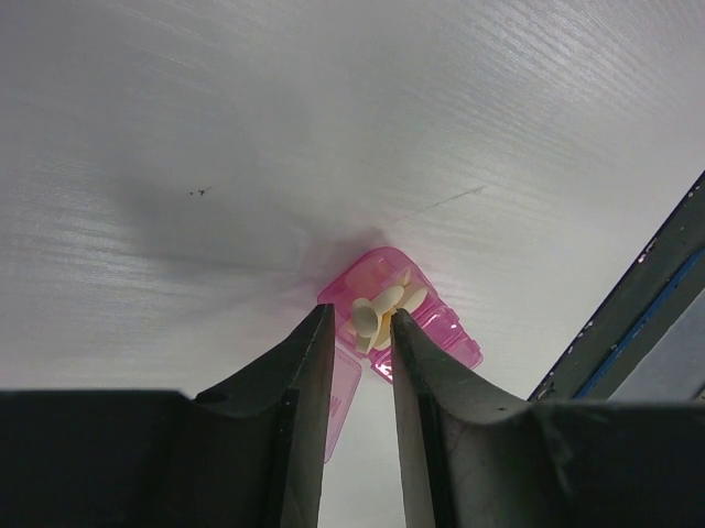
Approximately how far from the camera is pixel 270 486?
6.1 centimetres

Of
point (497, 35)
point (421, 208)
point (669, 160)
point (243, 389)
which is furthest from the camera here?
point (669, 160)

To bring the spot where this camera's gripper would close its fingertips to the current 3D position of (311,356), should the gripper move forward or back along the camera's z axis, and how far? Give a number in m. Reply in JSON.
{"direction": "back", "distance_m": 0.051}

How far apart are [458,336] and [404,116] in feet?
0.324

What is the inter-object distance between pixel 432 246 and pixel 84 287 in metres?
0.127

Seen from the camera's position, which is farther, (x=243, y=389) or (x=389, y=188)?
(x=389, y=188)

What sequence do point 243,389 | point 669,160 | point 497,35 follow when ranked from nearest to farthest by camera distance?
point 243,389 → point 497,35 → point 669,160

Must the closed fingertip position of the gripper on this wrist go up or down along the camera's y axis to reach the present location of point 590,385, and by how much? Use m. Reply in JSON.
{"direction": "down", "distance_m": 0.081}

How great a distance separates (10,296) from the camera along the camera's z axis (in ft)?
0.389

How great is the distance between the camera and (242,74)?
113 mm

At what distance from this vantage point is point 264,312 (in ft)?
0.534

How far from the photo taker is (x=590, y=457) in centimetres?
3.1

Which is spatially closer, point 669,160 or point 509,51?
point 509,51

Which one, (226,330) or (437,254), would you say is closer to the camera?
(226,330)

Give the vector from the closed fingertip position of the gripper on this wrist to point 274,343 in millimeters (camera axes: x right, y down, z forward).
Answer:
(-35, 13, 25)

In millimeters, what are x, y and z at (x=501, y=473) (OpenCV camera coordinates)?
(14, 21, 42)

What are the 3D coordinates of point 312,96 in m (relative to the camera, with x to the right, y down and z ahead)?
(-0.013, -0.049, 0.125)

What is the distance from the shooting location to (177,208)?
12.6 centimetres

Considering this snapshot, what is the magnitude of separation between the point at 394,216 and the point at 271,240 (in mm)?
48

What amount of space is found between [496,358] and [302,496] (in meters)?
0.208

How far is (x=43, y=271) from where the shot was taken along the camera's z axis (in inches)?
4.68

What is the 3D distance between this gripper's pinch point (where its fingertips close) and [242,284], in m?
0.043

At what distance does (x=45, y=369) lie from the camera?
5.34 inches

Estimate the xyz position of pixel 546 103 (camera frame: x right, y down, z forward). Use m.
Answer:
(0.074, -0.063, 0.166)

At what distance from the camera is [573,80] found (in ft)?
0.545

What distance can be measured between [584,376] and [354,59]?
1.052ft
